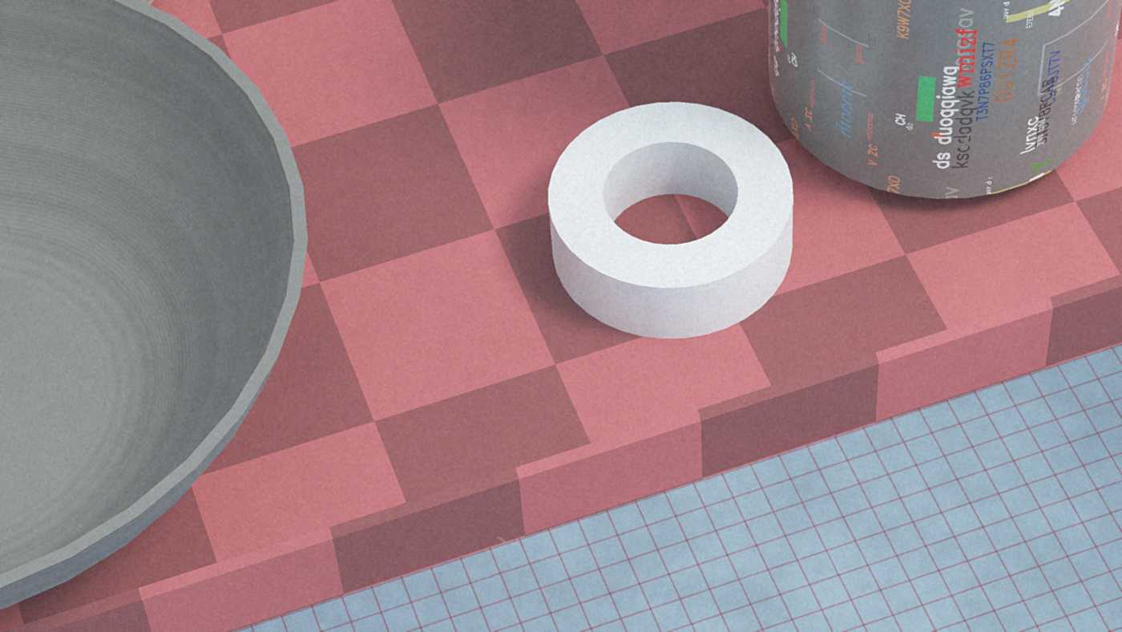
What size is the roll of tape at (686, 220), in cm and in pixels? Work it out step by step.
Real span ≈ 5.7 cm
Endpoints: (550, 220), (792, 220)
Span in pixels = 792 - 550 = 242 px
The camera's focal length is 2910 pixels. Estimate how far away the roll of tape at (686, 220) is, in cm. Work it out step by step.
Distance = focal length * real span / span in pixels = 2910 * 5.7 / 242 = 68.5 cm
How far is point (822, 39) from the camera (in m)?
0.674
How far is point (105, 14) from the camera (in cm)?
68.7
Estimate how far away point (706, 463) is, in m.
0.684
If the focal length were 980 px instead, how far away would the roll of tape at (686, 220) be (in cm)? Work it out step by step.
Distance = focal length * real span / span in pixels = 980 * 5.7 / 242 = 23.1 cm
